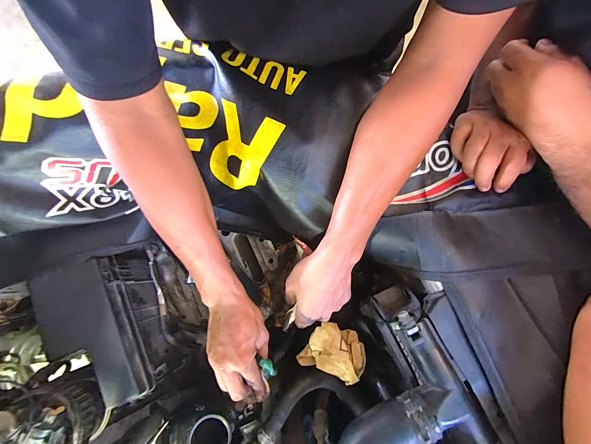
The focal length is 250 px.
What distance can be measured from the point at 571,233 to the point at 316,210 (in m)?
0.34

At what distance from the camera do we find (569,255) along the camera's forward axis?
0.33 m

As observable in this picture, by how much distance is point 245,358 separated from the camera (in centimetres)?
33.4

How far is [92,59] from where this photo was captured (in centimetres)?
20.2

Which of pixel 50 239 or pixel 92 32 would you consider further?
pixel 50 239

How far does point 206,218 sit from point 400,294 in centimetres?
29.9

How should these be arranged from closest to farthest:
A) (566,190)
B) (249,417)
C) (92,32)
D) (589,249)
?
(92,32) → (566,190) → (589,249) → (249,417)

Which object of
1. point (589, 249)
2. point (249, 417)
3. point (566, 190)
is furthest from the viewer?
point (249, 417)

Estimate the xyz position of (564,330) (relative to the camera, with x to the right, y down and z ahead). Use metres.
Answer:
(0.335, 0.135, 0.313)

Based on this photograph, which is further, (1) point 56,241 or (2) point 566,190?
(1) point 56,241

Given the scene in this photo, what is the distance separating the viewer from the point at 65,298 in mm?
361

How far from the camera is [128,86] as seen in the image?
0.23 m

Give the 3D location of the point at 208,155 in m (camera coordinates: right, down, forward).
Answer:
(-0.127, -0.097, 0.366)

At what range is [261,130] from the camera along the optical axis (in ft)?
1.04

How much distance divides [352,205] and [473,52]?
189 mm

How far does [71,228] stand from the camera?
352 mm

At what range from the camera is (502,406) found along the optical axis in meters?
0.29

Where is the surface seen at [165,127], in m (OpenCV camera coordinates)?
(-0.145, -0.106, 0.282)

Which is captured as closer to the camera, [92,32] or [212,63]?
[92,32]

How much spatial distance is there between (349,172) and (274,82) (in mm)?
158

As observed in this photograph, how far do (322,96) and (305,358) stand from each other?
1.274ft

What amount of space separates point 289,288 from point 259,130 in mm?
216

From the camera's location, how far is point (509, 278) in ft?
1.06
